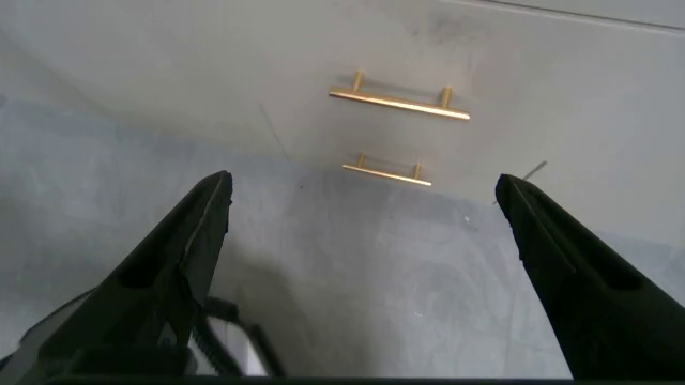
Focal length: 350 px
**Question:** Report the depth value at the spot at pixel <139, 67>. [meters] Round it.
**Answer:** 0.52 meters.

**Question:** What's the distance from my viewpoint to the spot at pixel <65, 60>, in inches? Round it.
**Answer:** 22 inches.

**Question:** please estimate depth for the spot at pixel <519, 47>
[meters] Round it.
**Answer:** 0.30 meters.

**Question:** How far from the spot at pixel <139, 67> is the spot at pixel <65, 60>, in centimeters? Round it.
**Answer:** 15 centimeters.

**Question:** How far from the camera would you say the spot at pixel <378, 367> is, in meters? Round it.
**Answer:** 0.70 meters.

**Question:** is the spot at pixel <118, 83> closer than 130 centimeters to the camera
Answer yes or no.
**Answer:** Yes.

